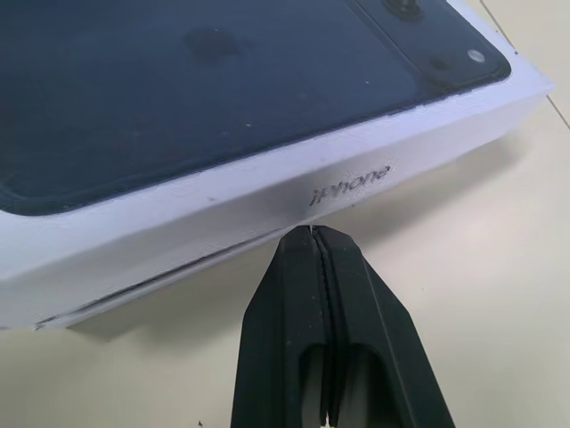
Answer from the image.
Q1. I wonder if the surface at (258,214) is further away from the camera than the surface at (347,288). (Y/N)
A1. Y

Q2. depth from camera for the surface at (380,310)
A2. 6.5 cm

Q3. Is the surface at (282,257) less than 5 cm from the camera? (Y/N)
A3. N

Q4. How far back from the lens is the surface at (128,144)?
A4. 8.1 cm

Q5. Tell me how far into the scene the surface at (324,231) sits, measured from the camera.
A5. 8.1 cm

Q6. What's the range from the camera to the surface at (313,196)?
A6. 9.7 cm

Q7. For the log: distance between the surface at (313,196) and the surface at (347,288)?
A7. 3.5 cm

